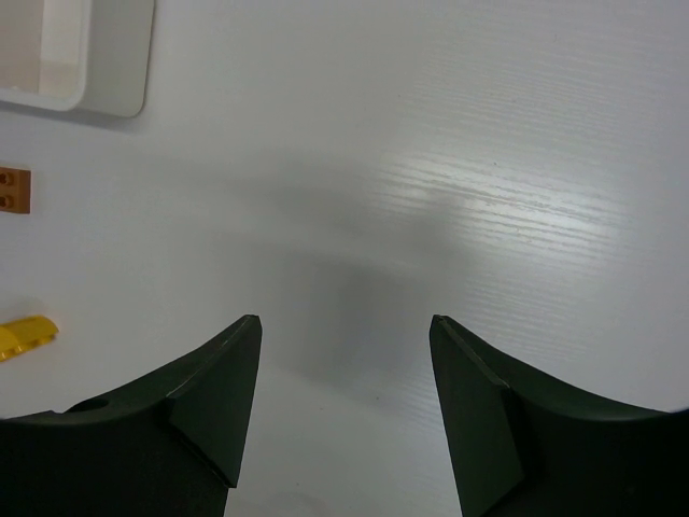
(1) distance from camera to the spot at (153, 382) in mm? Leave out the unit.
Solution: 87
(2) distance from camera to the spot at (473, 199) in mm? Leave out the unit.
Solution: 246
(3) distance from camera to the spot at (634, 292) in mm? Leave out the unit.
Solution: 234
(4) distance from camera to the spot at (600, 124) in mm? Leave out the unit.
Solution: 228
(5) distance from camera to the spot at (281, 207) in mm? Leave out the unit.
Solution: 269
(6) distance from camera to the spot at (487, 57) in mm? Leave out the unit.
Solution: 236
